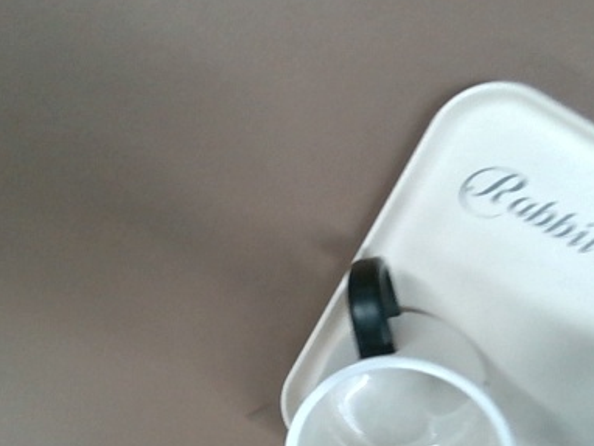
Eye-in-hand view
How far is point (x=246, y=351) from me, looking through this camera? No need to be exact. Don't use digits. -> Thirty-four centimetres
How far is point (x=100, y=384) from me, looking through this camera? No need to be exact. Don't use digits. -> Thirty-six centimetres
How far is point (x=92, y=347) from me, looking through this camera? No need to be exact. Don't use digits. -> Thirty-six centimetres
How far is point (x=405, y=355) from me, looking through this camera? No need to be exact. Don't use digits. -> Twenty-four centimetres
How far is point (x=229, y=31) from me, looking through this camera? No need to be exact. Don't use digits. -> Thirty-two centimetres
